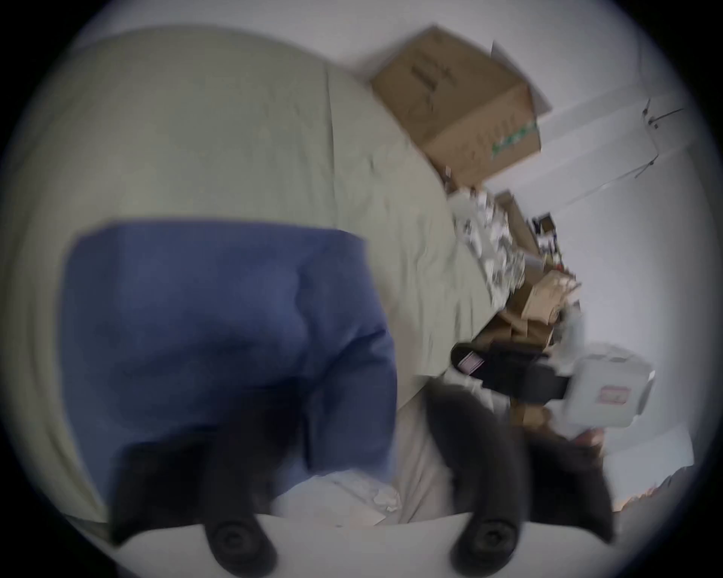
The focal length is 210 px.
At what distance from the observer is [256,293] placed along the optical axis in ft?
0.438

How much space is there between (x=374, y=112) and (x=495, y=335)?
3.921 feet

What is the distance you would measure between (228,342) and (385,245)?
0.216m

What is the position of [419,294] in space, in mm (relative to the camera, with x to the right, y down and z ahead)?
(80, 6, 290)

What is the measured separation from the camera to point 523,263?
765 millimetres

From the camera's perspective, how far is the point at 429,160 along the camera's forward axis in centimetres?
63.3

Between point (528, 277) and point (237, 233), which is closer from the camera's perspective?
point (237, 233)

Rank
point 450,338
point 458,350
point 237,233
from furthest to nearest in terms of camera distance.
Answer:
point 450,338, point 458,350, point 237,233

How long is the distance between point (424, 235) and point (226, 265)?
12.71 inches

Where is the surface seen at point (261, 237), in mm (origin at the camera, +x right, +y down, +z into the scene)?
(-77, -41, 150)

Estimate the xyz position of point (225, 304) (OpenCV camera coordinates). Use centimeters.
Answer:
(-8.6, 1.0, 11.8)

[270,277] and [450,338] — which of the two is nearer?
[270,277]

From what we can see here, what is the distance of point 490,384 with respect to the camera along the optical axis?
0.170 meters

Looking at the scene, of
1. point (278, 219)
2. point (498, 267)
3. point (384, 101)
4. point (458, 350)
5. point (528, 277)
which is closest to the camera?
point (278, 219)

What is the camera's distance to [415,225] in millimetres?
355

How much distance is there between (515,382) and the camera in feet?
0.479

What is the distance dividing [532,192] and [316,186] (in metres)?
2.948

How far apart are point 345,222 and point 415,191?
259mm

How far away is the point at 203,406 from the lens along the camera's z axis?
89 millimetres

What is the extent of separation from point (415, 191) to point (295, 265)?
35.9cm

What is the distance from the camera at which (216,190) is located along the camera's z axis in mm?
145

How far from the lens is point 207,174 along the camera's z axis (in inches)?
5.55

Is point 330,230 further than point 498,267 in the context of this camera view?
No
